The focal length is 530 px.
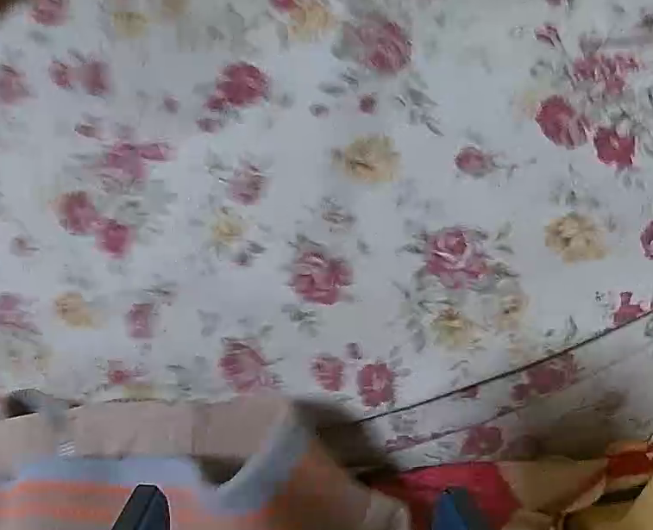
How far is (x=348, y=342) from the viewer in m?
0.25

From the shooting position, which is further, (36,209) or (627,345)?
(36,209)

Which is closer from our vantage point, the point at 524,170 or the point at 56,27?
the point at 524,170

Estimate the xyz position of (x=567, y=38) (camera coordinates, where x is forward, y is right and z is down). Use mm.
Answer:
(233, 121, -119)

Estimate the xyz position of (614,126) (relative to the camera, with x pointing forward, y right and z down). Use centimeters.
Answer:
(22.4, 13.7, -7.2)

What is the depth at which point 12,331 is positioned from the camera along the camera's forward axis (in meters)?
0.29

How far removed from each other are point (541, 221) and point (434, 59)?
93 millimetres

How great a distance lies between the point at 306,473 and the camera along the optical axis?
0.20m

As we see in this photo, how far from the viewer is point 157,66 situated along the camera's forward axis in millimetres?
263

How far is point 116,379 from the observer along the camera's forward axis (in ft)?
0.89

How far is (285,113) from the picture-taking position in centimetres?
25.5

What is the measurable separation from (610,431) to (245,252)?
0.21 metres

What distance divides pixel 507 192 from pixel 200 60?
6.52 inches

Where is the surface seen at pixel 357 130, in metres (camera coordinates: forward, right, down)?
(0.248, 0.015, -0.064)

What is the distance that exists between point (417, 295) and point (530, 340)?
5.7 cm

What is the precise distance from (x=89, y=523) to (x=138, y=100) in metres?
0.22

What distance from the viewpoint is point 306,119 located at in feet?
0.83

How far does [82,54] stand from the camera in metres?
0.27

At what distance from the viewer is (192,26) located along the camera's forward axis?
256mm

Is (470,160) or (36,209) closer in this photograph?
(470,160)

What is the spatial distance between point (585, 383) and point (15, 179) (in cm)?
33.6
